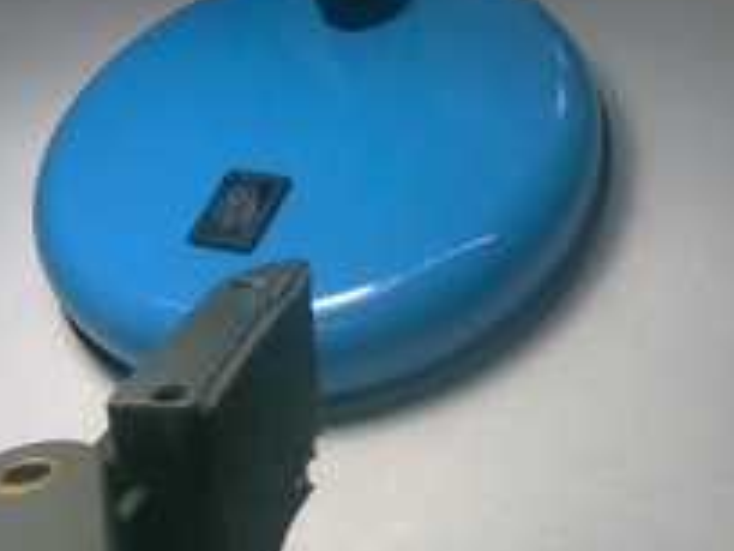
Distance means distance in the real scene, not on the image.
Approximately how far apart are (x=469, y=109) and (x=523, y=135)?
0.050 ft

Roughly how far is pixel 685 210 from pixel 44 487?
155mm

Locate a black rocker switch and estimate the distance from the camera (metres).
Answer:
(235, 210), 0.176 metres

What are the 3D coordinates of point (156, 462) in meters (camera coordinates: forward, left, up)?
(0.072, 0.018, -0.017)

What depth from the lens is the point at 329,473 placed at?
0.531 feet

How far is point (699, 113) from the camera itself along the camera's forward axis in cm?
19.9

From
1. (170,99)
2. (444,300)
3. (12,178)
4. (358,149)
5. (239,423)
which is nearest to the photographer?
(239,423)

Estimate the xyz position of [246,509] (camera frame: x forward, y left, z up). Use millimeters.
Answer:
(77, 11, -23)

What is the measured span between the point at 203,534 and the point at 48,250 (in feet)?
0.436

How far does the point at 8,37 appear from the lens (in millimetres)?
293

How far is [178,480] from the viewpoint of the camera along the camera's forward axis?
2.85 inches

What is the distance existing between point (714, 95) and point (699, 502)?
4.57 inches

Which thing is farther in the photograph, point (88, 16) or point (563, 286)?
point (88, 16)

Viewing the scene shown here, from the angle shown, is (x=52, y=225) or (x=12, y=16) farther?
(x=12, y=16)

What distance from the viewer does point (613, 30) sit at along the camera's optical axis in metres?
0.227

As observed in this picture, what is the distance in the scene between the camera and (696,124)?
197mm

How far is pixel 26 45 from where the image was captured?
28.9 cm

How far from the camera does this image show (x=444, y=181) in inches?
6.74
